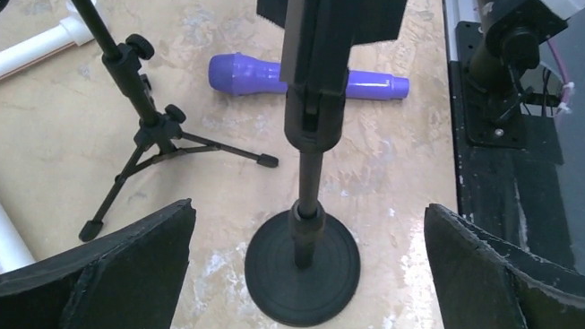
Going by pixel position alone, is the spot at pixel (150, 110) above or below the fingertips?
Above.
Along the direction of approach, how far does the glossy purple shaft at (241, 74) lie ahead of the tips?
~268 millimeters.
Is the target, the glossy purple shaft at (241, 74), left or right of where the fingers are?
Left.
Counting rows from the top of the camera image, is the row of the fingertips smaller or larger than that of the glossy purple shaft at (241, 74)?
Larger.
